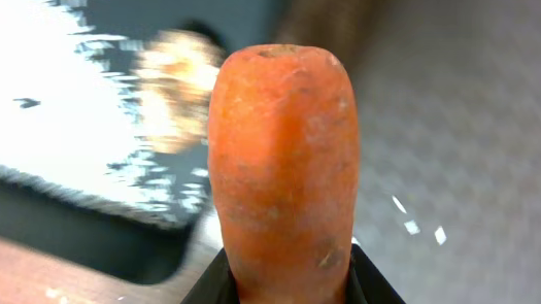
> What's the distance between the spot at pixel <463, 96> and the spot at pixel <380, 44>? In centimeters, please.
They're about 5.6 cm apart.
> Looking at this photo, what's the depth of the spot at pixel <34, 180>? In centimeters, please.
Its depth is about 20.8 cm.
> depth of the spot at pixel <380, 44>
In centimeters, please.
The spot at pixel <380, 44> sits about 17.8 cm away.
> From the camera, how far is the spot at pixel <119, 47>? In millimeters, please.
Roughly 186 mm from the viewpoint.
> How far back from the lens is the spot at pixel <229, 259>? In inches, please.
Roughly 3.0 in.
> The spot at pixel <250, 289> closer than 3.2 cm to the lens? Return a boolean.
False
